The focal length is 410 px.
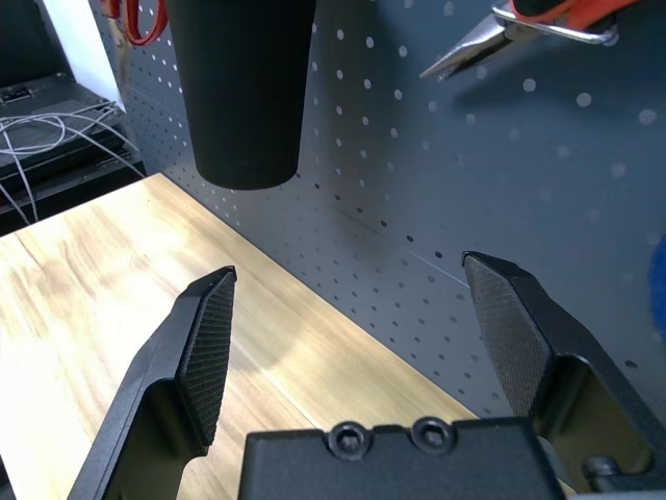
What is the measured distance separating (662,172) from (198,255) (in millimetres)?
409

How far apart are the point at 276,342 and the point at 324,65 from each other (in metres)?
0.239

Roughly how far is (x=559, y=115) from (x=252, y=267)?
13.31 inches

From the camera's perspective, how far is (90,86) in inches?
39.95

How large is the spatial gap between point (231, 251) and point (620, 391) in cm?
42.6

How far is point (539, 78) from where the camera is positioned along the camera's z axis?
0.173m

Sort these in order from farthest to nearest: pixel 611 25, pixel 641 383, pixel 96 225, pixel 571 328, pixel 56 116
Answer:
pixel 56 116 → pixel 96 225 → pixel 641 383 → pixel 611 25 → pixel 571 328

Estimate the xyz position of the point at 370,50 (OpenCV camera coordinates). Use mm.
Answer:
(24, -110, 226)

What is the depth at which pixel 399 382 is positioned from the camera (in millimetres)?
346

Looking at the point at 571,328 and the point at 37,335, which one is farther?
the point at 37,335

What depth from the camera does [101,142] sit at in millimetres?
748

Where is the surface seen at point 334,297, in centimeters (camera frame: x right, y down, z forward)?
(0.6, 4.5, 39.0)

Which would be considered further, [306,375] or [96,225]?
[96,225]

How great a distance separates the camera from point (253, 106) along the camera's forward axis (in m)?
0.189

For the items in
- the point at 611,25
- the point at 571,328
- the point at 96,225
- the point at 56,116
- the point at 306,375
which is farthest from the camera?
the point at 56,116

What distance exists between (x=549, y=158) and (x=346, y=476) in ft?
0.584

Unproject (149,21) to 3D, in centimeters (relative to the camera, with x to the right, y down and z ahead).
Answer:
(-17.2, -21.9, 38.9)

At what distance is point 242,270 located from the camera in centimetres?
44.6

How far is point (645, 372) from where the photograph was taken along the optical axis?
204 mm

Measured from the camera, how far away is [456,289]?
269 mm

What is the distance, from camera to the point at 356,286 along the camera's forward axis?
35.3 cm

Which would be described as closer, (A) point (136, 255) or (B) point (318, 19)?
(B) point (318, 19)

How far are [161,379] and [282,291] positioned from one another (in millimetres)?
341
